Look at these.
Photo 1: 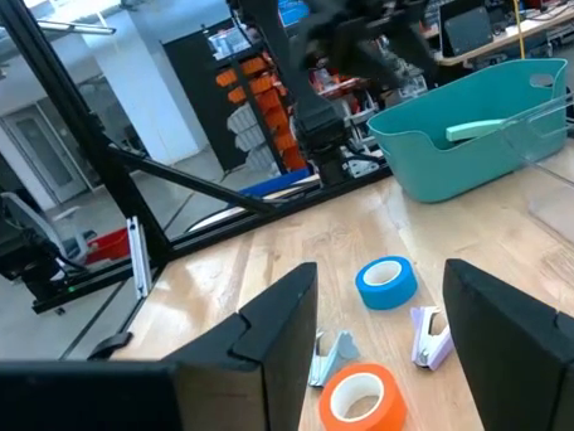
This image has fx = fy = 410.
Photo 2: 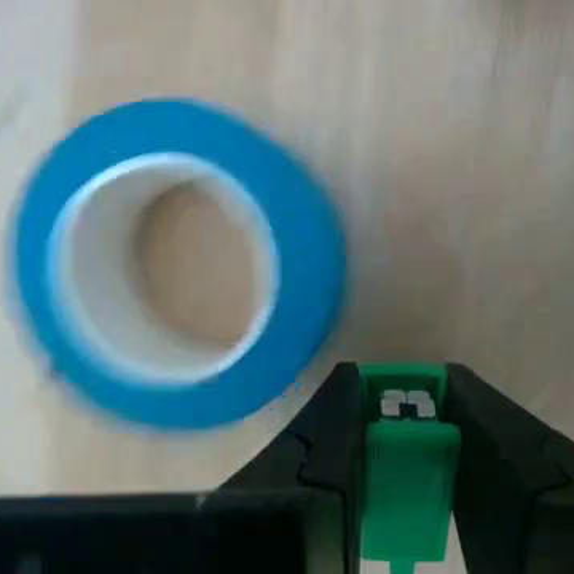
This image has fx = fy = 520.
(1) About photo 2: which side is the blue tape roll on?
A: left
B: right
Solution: A: left
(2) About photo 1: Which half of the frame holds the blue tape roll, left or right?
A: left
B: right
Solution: B: right
